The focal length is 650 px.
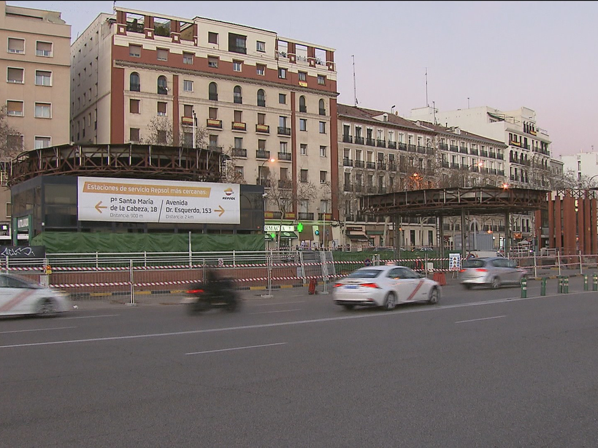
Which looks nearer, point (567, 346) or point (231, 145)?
point (567, 346)

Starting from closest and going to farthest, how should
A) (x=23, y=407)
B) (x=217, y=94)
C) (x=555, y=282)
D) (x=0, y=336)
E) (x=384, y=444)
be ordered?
(x=384, y=444)
(x=23, y=407)
(x=0, y=336)
(x=555, y=282)
(x=217, y=94)

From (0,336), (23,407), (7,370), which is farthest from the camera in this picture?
(0,336)

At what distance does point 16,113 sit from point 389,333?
56.3m

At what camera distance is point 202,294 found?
1938 cm

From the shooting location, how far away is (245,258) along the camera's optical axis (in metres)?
32.1

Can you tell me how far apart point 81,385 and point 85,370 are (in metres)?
1.22

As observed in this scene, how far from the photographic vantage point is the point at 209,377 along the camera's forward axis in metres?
9.45

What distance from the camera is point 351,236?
3096 inches

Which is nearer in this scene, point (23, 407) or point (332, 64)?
point (23, 407)

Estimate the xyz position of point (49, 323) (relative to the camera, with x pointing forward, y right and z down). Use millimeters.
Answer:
(18020, -6794, 2727)

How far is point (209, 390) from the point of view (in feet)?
28.2

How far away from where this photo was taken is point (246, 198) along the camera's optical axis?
1516 inches

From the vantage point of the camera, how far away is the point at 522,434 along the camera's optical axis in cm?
640

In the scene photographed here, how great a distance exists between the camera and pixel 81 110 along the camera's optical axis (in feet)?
241

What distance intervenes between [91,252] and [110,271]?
1926 millimetres

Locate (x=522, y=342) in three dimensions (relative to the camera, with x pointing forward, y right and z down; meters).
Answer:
(12.54, 4.42, 2.35)

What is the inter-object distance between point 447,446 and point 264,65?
70.4 metres

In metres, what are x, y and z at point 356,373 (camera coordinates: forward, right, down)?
(9.61, 0.86, 2.24)

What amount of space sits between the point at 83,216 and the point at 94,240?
2.00m

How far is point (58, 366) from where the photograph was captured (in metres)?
10.6

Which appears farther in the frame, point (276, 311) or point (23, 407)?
point (276, 311)

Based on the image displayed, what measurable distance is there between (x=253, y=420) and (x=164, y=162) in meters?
34.8
